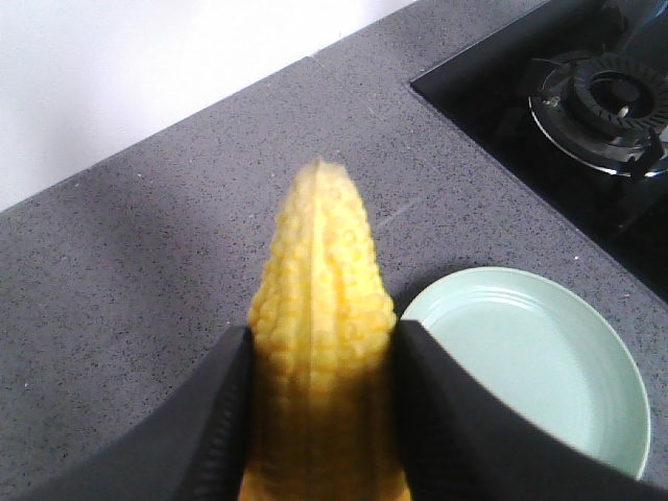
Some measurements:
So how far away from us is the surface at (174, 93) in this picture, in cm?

It's about 51.4 centimeters away.

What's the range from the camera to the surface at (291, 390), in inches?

Somewhere near 4.0 inches.

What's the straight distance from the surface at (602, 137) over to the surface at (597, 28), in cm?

Just about 20.7 centimeters.

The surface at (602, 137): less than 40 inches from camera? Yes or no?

yes

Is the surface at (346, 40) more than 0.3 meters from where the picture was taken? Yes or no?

yes

